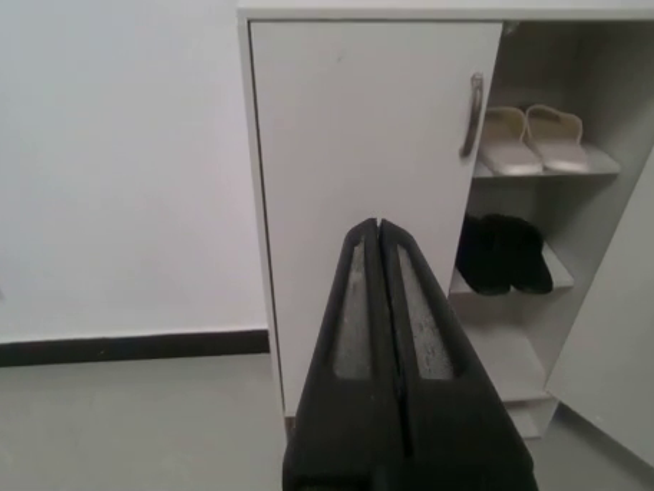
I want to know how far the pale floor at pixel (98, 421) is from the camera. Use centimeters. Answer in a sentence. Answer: The pale floor at pixel (98, 421) is at a depth of 84.1 cm.
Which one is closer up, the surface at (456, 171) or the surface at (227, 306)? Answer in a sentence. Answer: Of the surface at (456, 171) and the surface at (227, 306), nearest the camera position is the surface at (456, 171).
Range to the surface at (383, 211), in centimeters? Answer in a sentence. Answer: The camera is separated from the surface at (383, 211) by 49.5 cm.
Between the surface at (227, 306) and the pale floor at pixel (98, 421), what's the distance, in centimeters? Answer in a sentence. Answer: The direct distance between the surface at (227, 306) and the pale floor at pixel (98, 421) works out to 30.1 cm.
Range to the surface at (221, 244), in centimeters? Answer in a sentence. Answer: The camera is separated from the surface at (221, 244) by 80.0 cm.
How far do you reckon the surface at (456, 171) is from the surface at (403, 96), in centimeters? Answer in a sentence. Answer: Measured in 3D, the distance from the surface at (456, 171) to the surface at (403, 96) is 9.9 cm.
